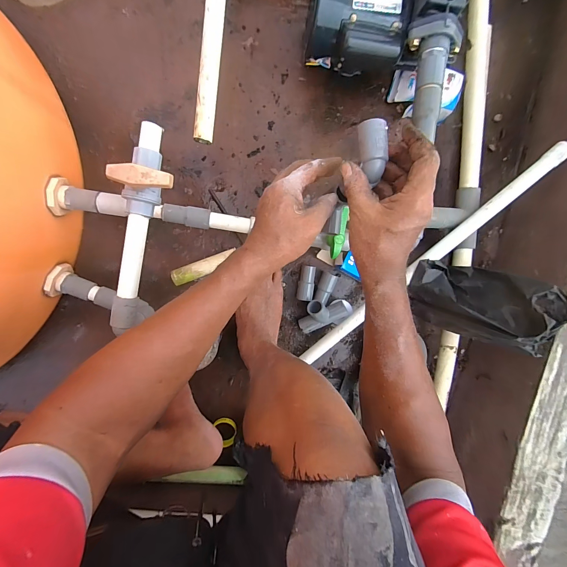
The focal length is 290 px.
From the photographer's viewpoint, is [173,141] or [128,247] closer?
[128,247]

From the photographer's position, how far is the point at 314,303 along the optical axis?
0.58m

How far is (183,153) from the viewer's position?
57.4 cm

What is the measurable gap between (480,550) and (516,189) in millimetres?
541

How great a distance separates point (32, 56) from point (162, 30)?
224 mm

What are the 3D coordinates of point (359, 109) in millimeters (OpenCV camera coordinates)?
(156, -361, 606)

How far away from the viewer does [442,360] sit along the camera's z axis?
0.62m

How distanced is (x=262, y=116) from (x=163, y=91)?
0.639 feet

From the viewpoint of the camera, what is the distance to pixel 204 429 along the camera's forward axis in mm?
572

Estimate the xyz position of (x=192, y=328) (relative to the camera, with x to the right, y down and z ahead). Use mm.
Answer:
(-90, 44, 290)

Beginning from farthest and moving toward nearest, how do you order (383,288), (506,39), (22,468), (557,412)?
(506,39) → (557,412) → (383,288) → (22,468)

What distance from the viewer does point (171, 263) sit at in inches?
23.58

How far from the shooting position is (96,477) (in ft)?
0.80

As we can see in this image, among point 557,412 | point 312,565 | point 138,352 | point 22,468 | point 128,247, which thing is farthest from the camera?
point 557,412

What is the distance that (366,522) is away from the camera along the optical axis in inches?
6.76

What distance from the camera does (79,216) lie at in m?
0.51

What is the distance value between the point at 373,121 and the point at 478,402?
0.62 m

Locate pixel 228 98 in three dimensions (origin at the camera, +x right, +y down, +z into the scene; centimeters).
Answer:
(-11.1, -36.8, 57.4)

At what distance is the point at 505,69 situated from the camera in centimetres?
64.5

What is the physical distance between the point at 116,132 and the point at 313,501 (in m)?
0.66

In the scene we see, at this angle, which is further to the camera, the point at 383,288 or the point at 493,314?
the point at 493,314

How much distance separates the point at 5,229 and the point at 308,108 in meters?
0.56
